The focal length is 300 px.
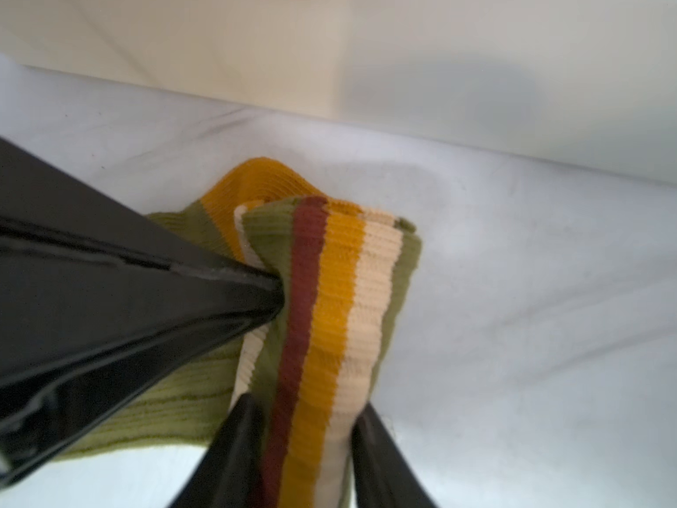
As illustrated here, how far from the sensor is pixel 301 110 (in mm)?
113

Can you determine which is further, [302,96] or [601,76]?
[302,96]

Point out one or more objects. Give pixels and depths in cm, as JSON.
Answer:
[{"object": "striped cuff", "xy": [340, 290], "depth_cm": 7.6}, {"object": "black wedge", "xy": [274, 292], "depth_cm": 9.2}]

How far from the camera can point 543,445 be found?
0.415ft

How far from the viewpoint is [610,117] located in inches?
3.48

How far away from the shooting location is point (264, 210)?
0.09 metres

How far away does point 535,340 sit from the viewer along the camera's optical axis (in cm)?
12.5

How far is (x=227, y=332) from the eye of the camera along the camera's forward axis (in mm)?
89

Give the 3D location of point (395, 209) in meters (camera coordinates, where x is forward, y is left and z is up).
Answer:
(0.120, -0.022, 0.017)

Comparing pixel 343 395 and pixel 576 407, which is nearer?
pixel 343 395

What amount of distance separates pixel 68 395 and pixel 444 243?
0.13 m

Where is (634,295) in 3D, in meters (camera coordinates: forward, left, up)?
(0.127, -0.110, -0.014)

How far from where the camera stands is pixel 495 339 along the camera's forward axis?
124mm

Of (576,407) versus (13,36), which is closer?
(13,36)

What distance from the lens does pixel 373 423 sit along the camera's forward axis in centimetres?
8.1

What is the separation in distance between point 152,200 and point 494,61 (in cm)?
12.3

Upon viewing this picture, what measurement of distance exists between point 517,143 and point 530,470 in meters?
0.12

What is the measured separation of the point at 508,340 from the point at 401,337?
0.04 m
